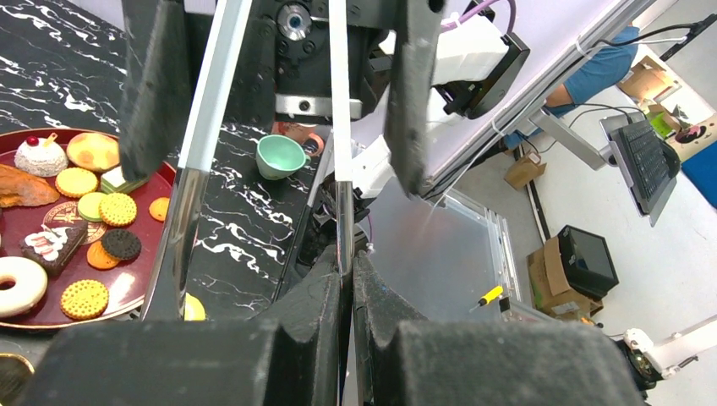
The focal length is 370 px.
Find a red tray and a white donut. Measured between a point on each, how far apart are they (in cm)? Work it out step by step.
Red tray: at (125, 279), depth: about 48.0 cm
White donut: at (21, 271), depth: about 40.5 cm
Gap across the image: about 7.5 cm
Depth gap = 48.0 - 40.5 = 7.5 cm
Total distance = sqrt(gap across the image^2 + depth gap^2) = sqrt(7.5^2 + 7.5^2) = 10.6 cm
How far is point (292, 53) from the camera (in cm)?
17.3
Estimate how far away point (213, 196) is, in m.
0.626
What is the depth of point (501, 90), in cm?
47.1
